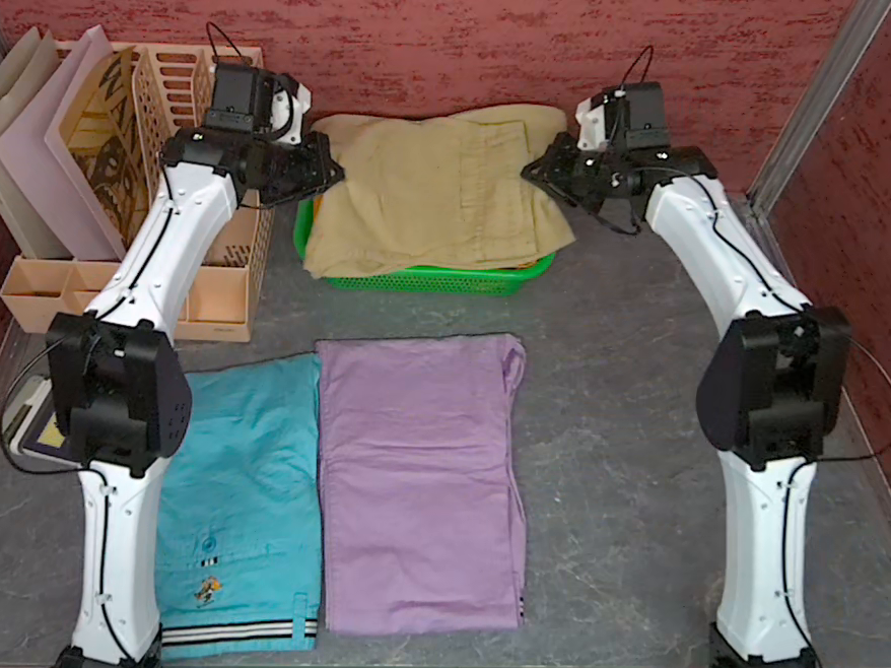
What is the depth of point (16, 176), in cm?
90.7
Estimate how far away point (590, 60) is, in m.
1.058
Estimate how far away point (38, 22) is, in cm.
102.0
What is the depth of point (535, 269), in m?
1.019
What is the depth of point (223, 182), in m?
0.671
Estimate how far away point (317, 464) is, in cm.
91.3
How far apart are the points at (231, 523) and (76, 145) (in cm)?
50.3
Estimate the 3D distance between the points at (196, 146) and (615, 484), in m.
0.651
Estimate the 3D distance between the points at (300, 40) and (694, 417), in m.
0.710
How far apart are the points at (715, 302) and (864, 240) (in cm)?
53.0
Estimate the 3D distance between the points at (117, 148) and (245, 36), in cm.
23.9
